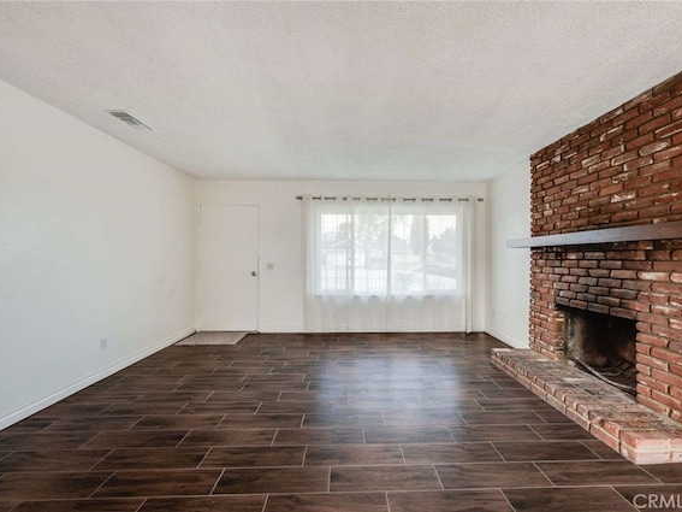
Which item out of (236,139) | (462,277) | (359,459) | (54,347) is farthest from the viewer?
(462,277)

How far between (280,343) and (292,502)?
3.03 m

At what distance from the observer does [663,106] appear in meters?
2.18

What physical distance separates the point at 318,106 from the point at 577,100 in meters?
1.92

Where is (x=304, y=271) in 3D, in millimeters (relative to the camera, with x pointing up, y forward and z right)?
(-234, 5214, -524)

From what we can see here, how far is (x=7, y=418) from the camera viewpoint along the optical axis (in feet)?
8.17

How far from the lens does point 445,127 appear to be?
299cm

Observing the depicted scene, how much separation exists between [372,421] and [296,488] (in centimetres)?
82

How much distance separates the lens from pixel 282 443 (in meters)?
2.22

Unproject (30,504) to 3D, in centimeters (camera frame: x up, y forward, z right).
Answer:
(-119, 176, -149)

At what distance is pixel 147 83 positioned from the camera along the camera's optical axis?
93.7 inches

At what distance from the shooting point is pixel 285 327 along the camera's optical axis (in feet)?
17.5

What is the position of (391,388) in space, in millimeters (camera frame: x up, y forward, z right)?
(-1178, 3078, 457)

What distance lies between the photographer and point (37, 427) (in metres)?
2.50

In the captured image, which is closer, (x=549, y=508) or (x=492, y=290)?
(x=549, y=508)

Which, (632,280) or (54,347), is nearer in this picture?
(632,280)

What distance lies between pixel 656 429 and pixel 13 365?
4.18 m

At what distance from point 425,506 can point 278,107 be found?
8.85 ft

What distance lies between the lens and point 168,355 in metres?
4.18

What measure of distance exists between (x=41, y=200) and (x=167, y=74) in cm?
147

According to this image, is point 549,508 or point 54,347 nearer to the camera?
point 549,508

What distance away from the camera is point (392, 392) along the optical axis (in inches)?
118

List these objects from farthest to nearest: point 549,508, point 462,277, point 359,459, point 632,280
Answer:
1. point 462,277
2. point 632,280
3. point 359,459
4. point 549,508
